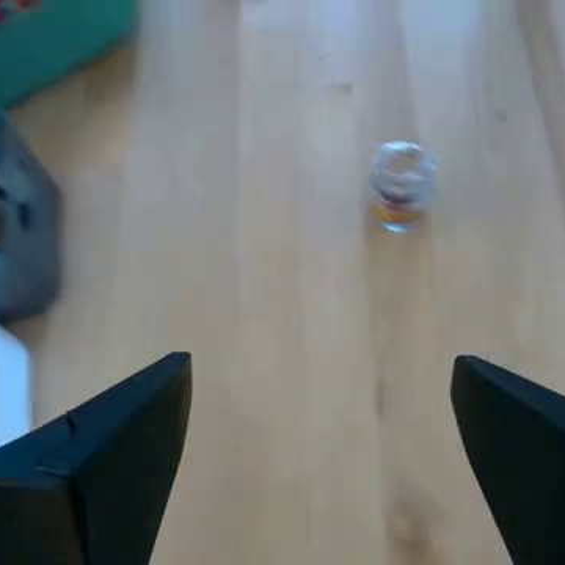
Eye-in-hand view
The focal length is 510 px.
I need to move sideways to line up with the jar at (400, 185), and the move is 7.0 centimeters right.
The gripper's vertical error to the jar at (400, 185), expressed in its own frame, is 0.6 centimeters up.
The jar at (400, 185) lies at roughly 32.1 centimeters from the camera.
